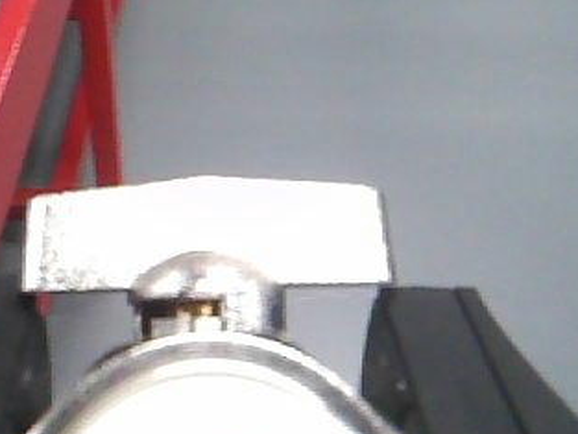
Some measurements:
Q1. Give me the range from the camera to the spot at 431,207. [cm] Answer in JSON.
A1. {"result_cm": 190.6}

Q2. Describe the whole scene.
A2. A shiny metal fitting with a bright, flat bar across its top and a round base sits at the bottom of the view, with dark gripper fingers on either side. Red metal framework stands at the upper left, and a plain grey surface fills the background.

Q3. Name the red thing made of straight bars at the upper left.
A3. A red metal frame.

